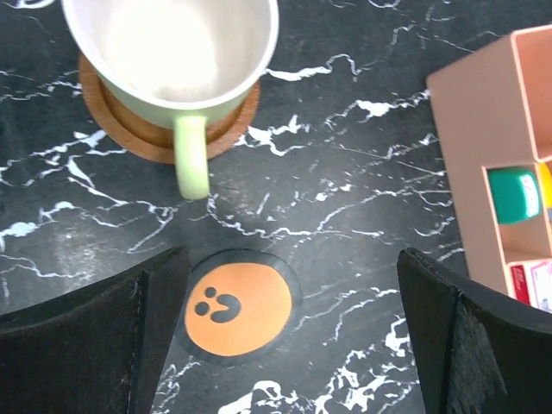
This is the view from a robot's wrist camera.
Q1. camera distance: the point at <46, 338> less than the point at <31, 90>?
Options: Yes | No
A1. Yes

Q2. camera distance: the point at <147, 332> less than the point at <70, 207>?
Options: Yes | No
A2. Yes

Q3. camera distance: the point at <27, 264> less than the point at <332, 193>?
Options: Yes | No
A3. Yes

Q4. Work out how far the point at <467, 49> is from the camera's viewpoint.
Options: 6 cm | 31 cm | 69 cm | 14 cm
A4. 31 cm

